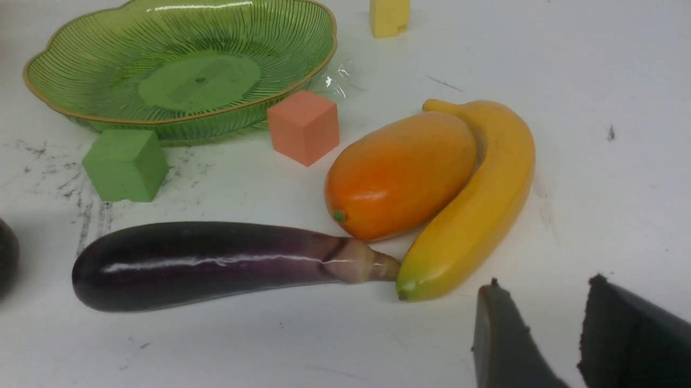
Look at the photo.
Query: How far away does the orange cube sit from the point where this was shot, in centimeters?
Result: 32.5 cm
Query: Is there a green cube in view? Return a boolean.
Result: true
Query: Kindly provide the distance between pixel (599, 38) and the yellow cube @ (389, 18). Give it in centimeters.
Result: 20.5 cm
